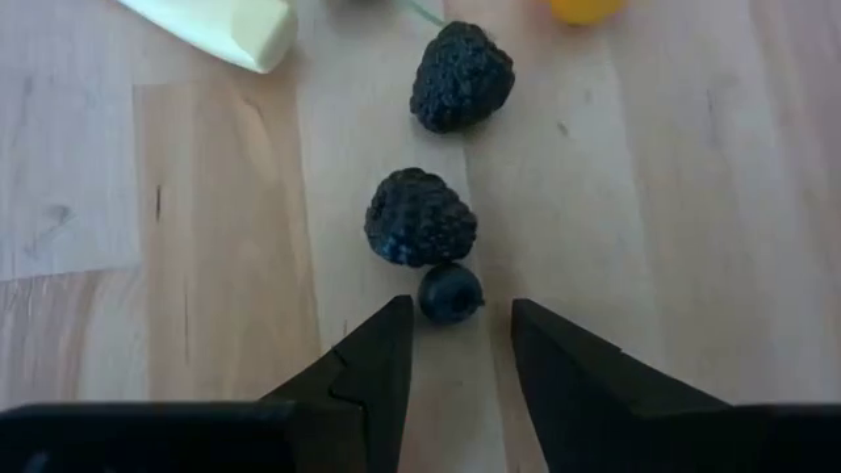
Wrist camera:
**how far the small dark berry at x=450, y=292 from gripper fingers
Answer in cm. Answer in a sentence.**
Right now, the small dark berry at x=450, y=292 is 1.1 cm from the gripper tips.

